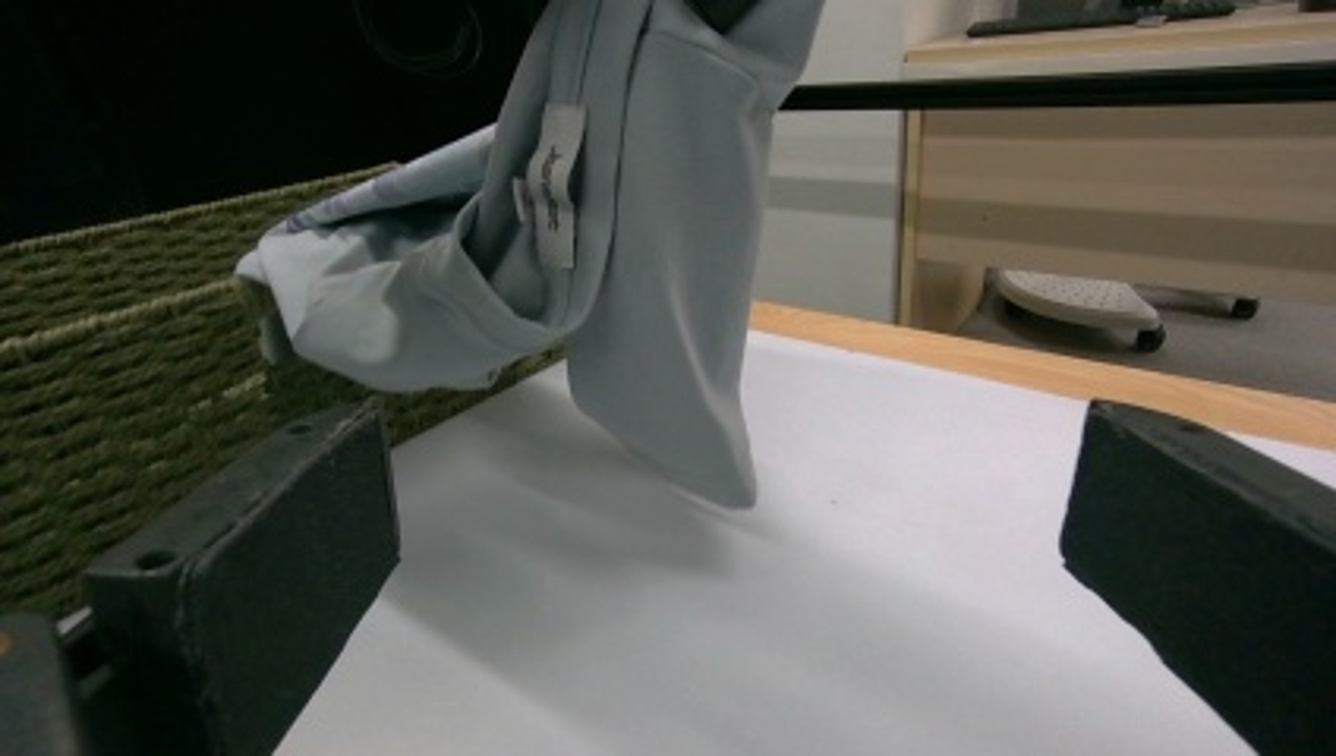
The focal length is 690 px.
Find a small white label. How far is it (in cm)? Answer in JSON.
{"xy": [552, 159], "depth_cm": 21.9}
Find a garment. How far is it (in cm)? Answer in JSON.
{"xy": [568, 228], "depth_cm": 22.6}
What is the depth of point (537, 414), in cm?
41.7
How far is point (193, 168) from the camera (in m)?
1.071
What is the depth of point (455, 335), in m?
0.257
